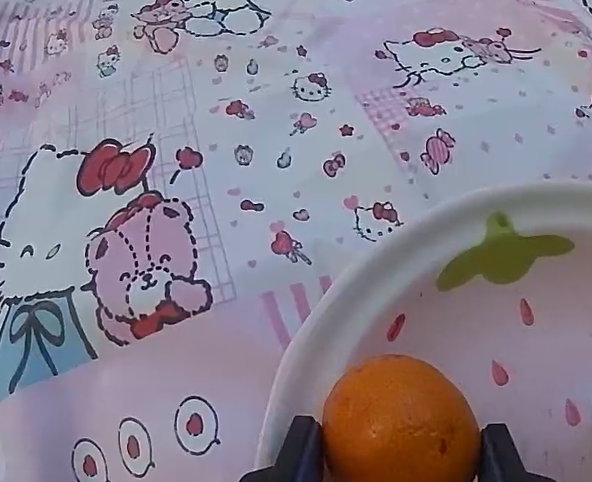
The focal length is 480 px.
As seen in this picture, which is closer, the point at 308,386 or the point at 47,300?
the point at 308,386

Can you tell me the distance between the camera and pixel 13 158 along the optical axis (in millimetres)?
225

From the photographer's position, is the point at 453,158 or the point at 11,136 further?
the point at 11,136

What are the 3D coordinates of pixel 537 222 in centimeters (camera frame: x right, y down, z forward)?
(8.2, -0.8, 15.0)

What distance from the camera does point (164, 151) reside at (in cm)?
20.4

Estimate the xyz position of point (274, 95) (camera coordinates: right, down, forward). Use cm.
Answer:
(-1.2, -6.7, 21.5)

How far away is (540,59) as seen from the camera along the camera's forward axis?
0.200 metres

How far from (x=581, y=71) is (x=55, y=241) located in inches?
9.70

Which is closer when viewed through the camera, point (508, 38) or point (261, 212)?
point (261, 212)

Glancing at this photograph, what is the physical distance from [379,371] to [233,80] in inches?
6.66

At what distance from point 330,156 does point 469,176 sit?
0.177ft

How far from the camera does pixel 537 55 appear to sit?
20.3 cm

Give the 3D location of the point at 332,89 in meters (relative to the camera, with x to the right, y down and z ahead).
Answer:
(0.014, -0.069, 0.211)

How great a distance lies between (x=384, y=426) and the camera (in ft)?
0.326

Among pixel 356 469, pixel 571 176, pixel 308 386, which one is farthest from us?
pixel 571 176

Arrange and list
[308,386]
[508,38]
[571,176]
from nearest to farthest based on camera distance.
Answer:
[308,386]
[571,176]
[508,38]

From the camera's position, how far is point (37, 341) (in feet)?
0.507

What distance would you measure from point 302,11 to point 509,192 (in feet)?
0.570

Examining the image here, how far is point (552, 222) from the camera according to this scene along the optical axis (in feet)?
0.489

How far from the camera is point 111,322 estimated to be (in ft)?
0.506

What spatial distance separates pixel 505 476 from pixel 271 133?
0.159m

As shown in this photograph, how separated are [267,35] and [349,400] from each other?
8.20 inches

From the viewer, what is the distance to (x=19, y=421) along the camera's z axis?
0.143 meters
